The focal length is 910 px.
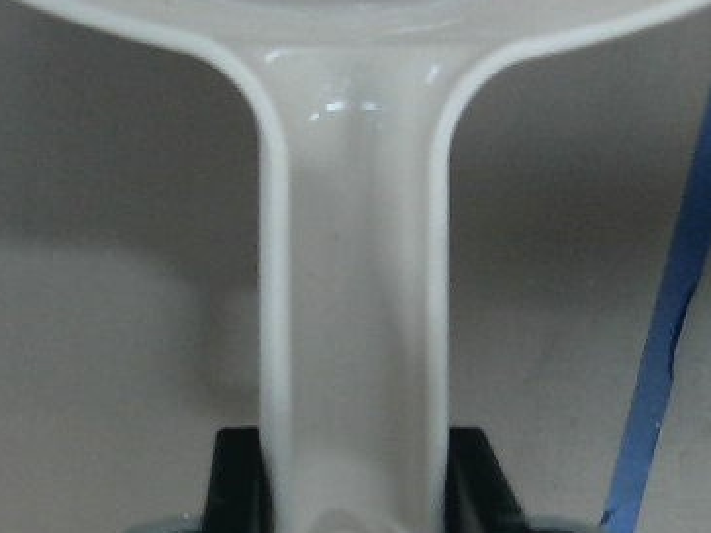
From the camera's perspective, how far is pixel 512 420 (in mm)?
245

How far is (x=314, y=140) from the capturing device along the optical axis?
6.05 inches

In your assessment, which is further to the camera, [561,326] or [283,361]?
[561,326]

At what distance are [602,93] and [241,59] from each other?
0.12 meters

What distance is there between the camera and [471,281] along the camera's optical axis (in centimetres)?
23.7

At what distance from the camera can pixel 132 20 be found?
145 millimetres

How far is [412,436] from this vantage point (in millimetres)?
150

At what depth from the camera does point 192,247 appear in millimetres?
226

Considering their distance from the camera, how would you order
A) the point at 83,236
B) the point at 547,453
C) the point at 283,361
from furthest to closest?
the point at 547,453 > the point at 83,236 > the point at 283,361

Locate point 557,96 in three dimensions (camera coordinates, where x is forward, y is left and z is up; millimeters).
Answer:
(231, -50, 42)

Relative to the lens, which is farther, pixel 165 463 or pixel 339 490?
pixel 165 463

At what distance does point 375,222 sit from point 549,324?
10.1 cm

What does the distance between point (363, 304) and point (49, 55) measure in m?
0.11

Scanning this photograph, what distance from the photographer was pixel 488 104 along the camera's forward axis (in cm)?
22.9

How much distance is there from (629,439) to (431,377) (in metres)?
0.12

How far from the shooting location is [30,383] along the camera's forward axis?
0.23m

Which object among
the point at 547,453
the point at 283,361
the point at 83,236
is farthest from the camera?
the point at 547,453

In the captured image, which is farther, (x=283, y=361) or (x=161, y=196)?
(x=161, y=196)

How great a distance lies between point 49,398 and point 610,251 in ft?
0.49

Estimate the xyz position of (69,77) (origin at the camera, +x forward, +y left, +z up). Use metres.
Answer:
(0.216, 0.069, 0.046)

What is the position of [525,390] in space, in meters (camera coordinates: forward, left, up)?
(0.244, -0.045, -0.033)

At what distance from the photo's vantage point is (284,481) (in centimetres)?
14.4

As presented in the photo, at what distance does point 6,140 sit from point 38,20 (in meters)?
0.03
